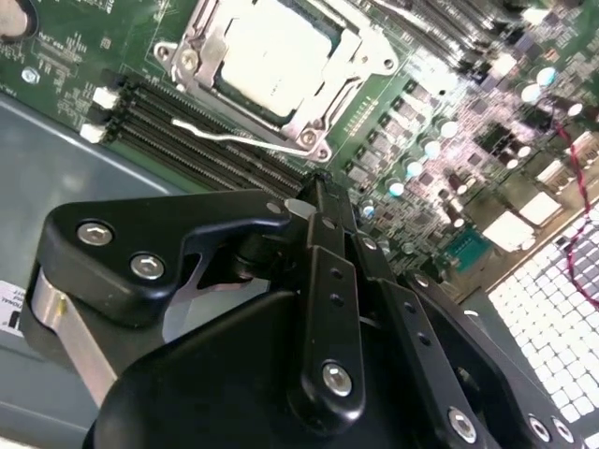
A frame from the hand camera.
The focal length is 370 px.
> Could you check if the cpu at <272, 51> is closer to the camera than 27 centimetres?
yes
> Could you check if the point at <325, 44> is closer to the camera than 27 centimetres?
yes
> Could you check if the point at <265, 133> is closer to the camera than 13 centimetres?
no
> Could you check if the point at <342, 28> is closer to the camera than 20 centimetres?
yes
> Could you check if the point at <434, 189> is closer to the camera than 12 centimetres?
no
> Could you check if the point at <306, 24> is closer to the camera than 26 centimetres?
yes
